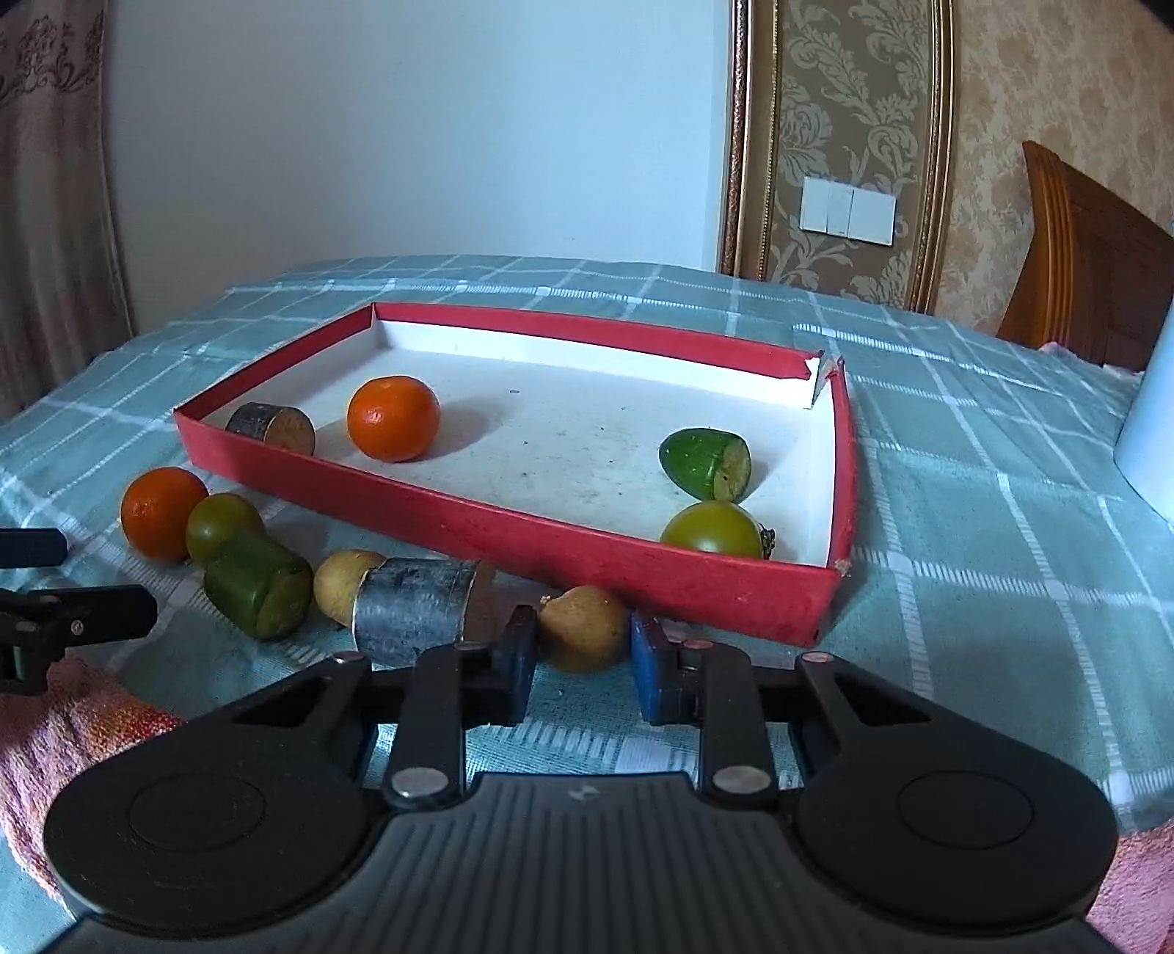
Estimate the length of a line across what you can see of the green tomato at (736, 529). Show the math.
True span ≈ 3.5 cm
Edges: (672, 519), (773, 536)
Apparent span = sqrt((773 - 672)^2 + (536 - 519)^2) = 102 px
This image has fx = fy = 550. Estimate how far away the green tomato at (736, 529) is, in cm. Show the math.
Distance from the camera = focal length * true span / apparent span = 550 * 3.5 / 102 = 18.9 cm
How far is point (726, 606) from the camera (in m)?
0.164
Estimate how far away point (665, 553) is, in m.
0.158
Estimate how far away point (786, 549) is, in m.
0.206
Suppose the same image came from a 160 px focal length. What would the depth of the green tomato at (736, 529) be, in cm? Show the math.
Distance from the camera = focal length * true span / apparent span = 160 * 3.5 / 102 = 5.5 cm
